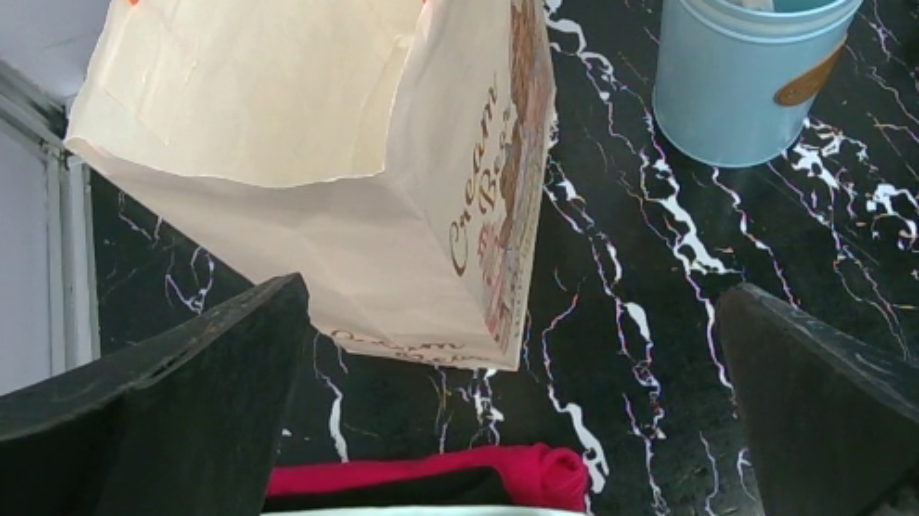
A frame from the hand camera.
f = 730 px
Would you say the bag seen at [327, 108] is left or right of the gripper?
left
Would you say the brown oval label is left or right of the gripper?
right
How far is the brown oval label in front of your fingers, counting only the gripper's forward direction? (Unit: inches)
9.5
